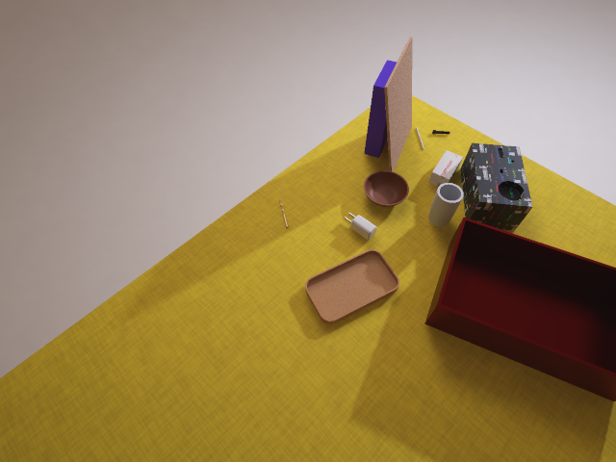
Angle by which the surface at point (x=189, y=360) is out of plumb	90 degrees
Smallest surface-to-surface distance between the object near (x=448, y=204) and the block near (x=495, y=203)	1.1 in
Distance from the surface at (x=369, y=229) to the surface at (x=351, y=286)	4.2 in
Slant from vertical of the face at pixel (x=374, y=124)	0 degrees
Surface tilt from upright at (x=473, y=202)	0 degrees
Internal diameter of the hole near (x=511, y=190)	1.7 in
